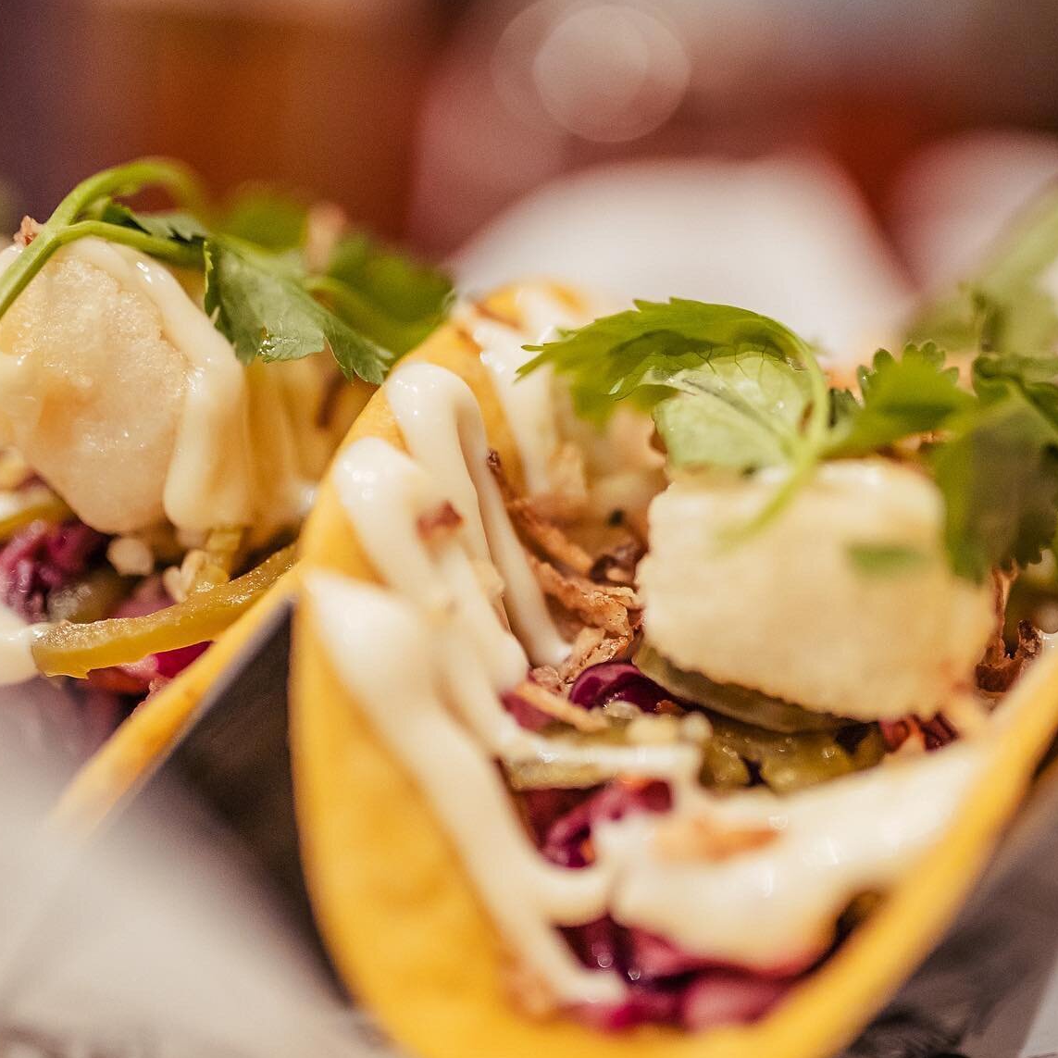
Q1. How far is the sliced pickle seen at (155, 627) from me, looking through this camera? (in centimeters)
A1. 17.7

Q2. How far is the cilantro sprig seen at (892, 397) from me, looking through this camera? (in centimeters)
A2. 15.9

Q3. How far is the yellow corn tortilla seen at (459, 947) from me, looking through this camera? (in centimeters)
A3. 15.2

